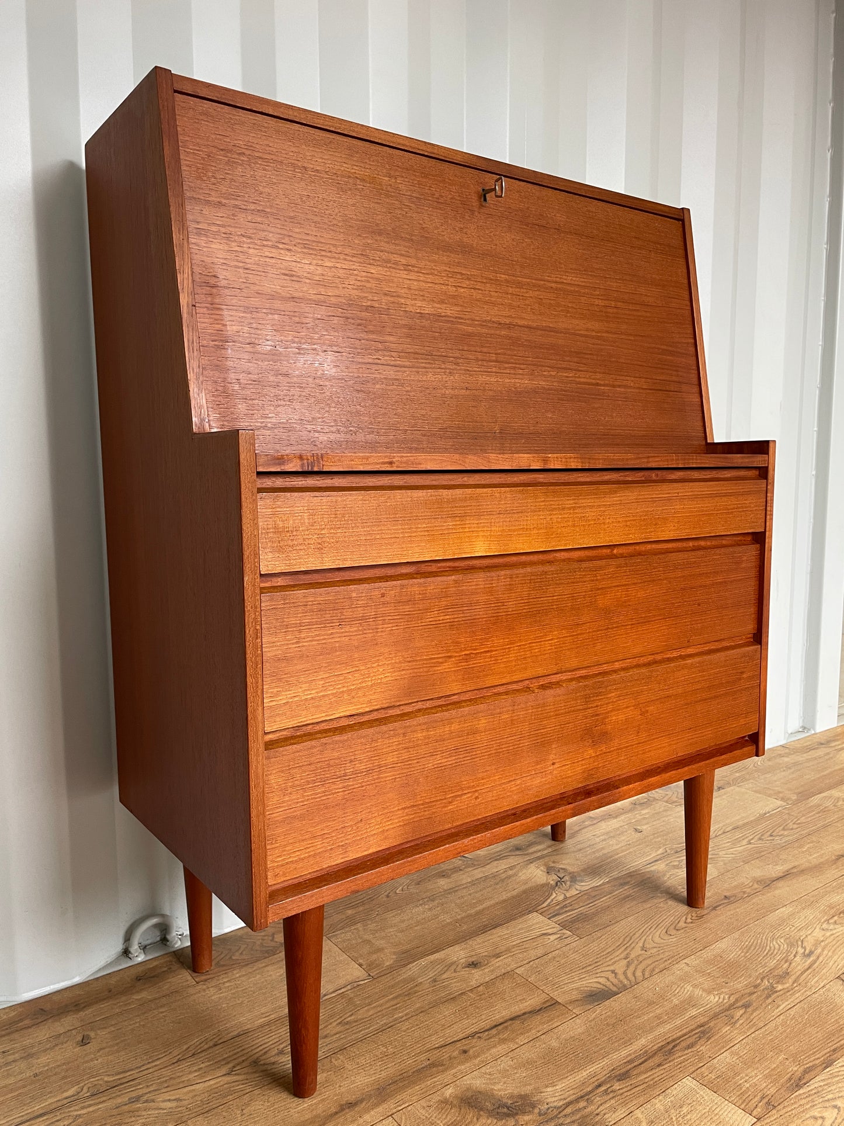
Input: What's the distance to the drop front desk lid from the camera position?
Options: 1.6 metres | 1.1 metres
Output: 1.6 metres
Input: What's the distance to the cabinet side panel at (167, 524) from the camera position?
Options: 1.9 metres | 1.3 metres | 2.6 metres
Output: 1.3 metres
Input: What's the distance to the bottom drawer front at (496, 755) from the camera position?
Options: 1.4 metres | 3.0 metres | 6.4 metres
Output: 1.4 metres
